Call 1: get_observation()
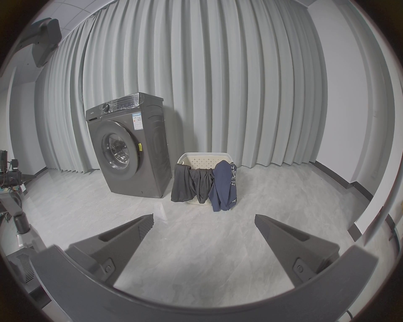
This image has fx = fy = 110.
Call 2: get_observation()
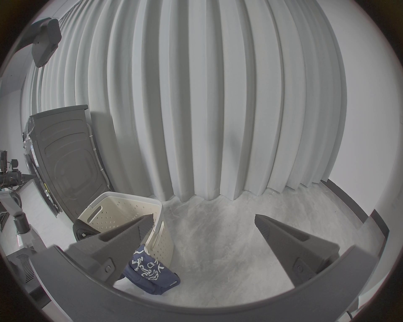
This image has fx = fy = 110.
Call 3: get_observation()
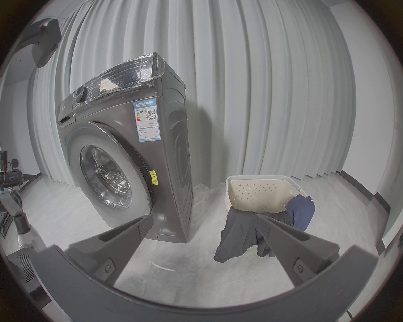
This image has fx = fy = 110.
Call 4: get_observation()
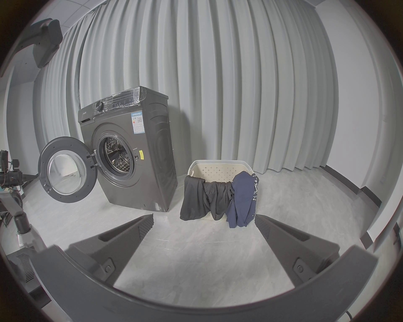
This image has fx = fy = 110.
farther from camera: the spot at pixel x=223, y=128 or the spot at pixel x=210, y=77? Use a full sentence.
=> Given the spot at pixel x=223, y=128 and the spot at pixel x=210, y=77, the farther one from the lens is the spot at pixel x=223, y=128.
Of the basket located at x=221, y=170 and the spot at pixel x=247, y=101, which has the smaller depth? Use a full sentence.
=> Comparing the basket located at x=221, y=170 with the spot at pixel x=247, y=101, the nearer to the camera is the basket located at x=221, y=170.
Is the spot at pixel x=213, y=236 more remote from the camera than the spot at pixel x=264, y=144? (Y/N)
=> N
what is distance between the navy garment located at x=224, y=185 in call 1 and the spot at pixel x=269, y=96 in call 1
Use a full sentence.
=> The distance separating the navy garment located at x=224, y=185 in call 1 and the spot at pixel x=269, y=96 in call 1 is roughly 1.136 meters.
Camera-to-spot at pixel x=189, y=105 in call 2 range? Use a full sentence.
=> In camera coordinates, the spot at pixel x=189, y=105 in call 2 has a depth of 0.631 meters.
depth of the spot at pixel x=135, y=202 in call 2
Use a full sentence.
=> The photo places the spot at pixel x=135, y=202 in call 2 at a depth of 0.441 meters.
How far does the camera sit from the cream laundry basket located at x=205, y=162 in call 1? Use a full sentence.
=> The estimated depth of the cream laundry basket located at x=205, y=162 in call 1 from the camera is 0.932 meters.
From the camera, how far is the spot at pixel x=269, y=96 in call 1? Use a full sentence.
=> The camera is separated from the spot at pixel x=269, y=96 in call 1 by 1.008 meters.
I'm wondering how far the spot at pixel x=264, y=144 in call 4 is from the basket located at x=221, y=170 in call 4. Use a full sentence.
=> As the crow flies, the basket located at x=221, y=170 in call 4 to the spot at pixel x=264, y=144 in call 4 is 0.638 meters.
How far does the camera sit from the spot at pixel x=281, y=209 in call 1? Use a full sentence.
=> The estimated depth of the spot at pixel x=281, y=209 in call 1 from the camera is 0.706 meters.
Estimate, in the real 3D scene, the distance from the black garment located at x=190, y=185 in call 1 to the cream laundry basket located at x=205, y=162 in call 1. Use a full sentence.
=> Measured in 3D, the distance from the black garment located at x=190, y=185 in call 1 to the cream laundry basket located at x=205, y=162 in call 1 is 0.297 meters.
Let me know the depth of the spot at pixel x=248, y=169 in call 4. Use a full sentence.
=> The spot at pixel x=248, y=169 in call 4 appears at a camera distance of 0.656 meters.
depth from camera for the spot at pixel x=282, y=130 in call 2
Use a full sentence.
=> The depth of the spot at pixel x=282, y=130 in call 2 is 0.684 meters.
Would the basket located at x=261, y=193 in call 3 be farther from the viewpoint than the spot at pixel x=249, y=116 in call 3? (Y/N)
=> N
